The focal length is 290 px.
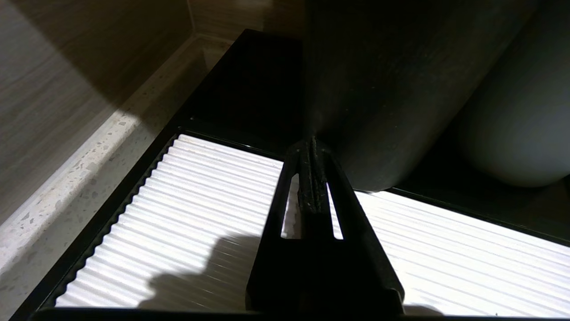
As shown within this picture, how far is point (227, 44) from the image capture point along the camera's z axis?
25.0 centimetres

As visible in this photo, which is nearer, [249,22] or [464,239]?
[464,239]

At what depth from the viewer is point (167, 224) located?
0.130m

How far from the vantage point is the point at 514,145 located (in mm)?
127

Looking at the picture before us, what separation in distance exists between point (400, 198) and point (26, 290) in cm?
19.6

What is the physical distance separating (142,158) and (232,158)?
0.044 m

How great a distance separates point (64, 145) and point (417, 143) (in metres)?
0.187

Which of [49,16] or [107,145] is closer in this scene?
[49,16]

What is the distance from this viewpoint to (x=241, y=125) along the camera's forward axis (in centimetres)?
16.4

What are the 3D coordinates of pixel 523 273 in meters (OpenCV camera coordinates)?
(0.100, 0.045, 0.120)

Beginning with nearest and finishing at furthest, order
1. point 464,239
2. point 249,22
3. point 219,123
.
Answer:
1. point 464,239
2. point 219,123
3. point 249,22

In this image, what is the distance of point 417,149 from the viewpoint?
0.117 m

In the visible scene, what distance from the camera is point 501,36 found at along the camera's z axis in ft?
0.251

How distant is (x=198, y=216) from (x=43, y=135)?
100 mm

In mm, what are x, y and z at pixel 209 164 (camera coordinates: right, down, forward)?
(-39, -1, 150)

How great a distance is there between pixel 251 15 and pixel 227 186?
166 millimetres

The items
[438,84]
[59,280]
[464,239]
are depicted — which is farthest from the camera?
[464,239]

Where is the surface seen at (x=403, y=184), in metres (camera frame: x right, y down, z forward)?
(0.059, 0.009, 0.144)

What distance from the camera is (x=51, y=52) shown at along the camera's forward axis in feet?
0.487

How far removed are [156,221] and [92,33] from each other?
12.2 cm

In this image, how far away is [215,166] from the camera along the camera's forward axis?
0.150 m

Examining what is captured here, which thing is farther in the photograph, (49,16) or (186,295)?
(49,16)

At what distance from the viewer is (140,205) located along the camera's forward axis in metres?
0.133
